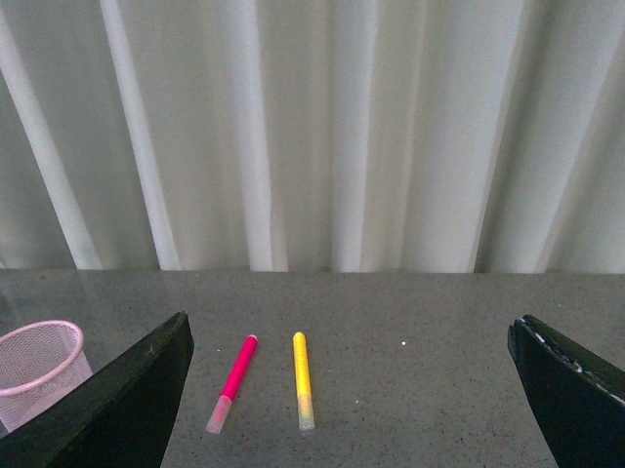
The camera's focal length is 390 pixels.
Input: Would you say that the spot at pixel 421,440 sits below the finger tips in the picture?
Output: Yes
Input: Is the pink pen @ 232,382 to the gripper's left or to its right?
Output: Left
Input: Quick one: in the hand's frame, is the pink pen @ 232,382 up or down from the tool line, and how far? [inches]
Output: 11.3 inches down
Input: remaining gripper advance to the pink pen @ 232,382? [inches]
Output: 8.6 inches
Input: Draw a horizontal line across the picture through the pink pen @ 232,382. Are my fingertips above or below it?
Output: Above
